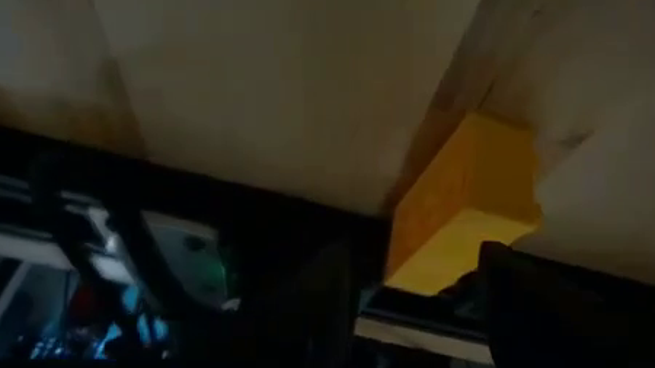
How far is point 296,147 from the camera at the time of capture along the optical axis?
6.50 inches

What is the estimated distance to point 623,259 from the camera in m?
0.183

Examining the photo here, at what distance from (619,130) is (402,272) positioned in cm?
7.9

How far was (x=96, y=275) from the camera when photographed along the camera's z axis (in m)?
0.199

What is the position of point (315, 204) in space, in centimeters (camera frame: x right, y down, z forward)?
(-0.5, 0.8, 19.6)

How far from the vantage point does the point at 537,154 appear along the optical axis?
141mm

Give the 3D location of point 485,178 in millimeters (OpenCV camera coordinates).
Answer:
(41, -1, 117)

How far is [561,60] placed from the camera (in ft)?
0.360

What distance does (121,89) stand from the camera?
0.522 feet

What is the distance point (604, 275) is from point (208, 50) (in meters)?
0.184

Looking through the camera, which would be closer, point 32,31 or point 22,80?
point 32,31

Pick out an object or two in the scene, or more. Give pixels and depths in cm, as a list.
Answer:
- yellow brick (465,201): 11.4 cm

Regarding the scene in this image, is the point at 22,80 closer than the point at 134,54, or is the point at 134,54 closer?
the point at 134,54

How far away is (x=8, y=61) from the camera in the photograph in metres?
0.160

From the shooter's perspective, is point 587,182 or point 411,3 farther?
point 587,182

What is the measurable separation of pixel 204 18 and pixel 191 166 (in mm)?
79

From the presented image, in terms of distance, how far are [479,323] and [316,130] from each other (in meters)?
0.141

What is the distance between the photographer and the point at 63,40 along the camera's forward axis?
14.5 centimetres
